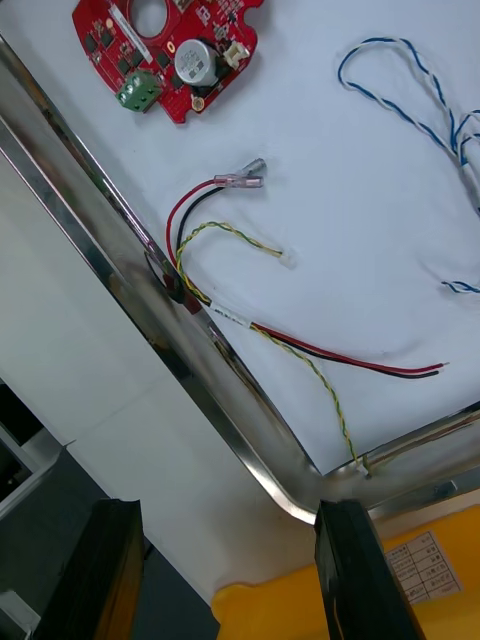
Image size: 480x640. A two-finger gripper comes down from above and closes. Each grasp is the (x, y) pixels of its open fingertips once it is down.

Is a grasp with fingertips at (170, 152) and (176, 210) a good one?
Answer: No

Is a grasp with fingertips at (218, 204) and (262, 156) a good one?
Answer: No

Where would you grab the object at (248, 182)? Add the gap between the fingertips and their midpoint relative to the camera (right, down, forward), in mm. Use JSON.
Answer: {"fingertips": [[237, 150], [237, 210]], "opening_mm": 28, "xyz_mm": [3, -67, 190]}

